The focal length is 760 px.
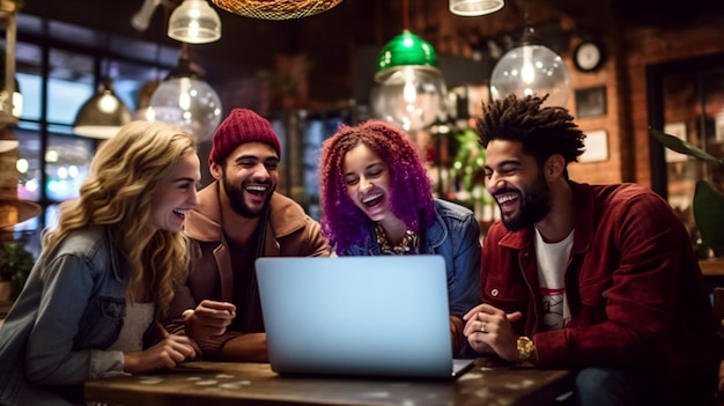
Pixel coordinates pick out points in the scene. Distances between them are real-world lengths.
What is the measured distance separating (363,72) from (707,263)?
3.21m

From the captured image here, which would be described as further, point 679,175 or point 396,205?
point 679,175

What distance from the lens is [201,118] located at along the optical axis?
4086 millimetres

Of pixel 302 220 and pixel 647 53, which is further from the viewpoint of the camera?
pixel 647 53

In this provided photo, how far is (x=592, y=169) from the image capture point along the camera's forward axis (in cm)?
595

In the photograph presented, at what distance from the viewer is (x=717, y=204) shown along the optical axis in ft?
6.22

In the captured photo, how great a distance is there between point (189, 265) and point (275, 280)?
79 centimetres

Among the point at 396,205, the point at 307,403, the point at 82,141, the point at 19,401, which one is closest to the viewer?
the point at 307,403

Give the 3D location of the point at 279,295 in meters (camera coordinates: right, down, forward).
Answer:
(-0.17, 0.19, 1.54)

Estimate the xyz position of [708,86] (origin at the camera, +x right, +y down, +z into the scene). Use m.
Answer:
(2.63, -0.89, 5.74)

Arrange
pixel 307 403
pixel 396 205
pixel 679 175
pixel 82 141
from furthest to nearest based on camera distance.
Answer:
pixel 82 141
pixel 679 175
pixel 396 205
pixel 307 403

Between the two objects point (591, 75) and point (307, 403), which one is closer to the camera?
point (307, 403)

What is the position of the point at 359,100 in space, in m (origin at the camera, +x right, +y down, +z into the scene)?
(-0.02, -0.81, 5.95)

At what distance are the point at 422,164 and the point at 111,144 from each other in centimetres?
97

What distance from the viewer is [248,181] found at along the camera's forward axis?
2.48 m

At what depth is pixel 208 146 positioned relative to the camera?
24.0 ft

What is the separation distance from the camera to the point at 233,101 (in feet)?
25.0

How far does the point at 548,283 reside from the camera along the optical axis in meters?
1.95

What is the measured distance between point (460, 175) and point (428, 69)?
2.01 m

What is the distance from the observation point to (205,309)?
179 centimetres

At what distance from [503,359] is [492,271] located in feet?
1.50

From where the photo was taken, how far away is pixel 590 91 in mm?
5984

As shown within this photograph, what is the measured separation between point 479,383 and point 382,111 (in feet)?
10.2
